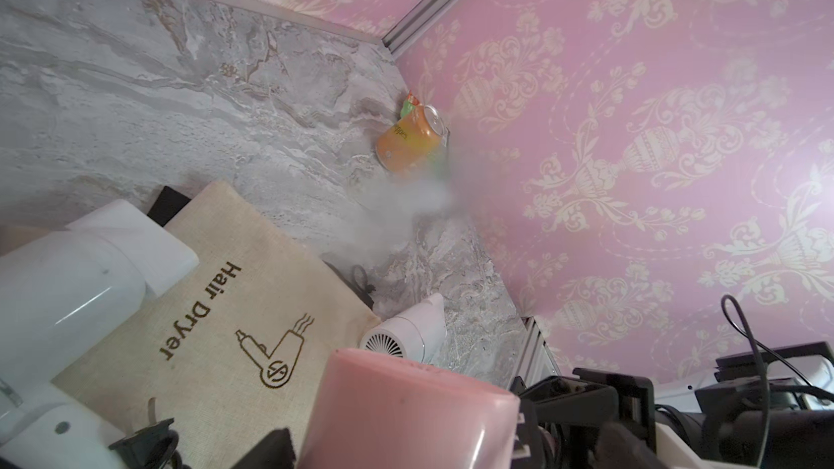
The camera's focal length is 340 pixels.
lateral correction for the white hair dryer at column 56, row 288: left
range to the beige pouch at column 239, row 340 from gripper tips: 28.6cm
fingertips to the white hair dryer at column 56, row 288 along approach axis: 9.9cm
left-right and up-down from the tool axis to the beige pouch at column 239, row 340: left by 18.8cm, then down by 12.0cm
